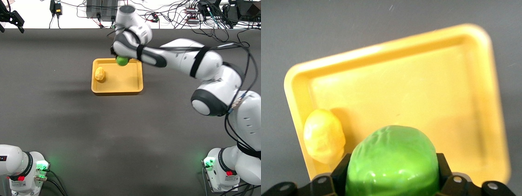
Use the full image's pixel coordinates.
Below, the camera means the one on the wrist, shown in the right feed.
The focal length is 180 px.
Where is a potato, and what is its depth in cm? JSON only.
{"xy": [324, 136], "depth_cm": 26.5}
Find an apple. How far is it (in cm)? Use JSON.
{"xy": [390, 169], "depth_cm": 11.7}
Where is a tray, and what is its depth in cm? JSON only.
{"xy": [392, 53], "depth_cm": 28.4}
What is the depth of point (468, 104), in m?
0.297
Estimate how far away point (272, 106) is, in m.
0.331
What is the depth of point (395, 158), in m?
0.122
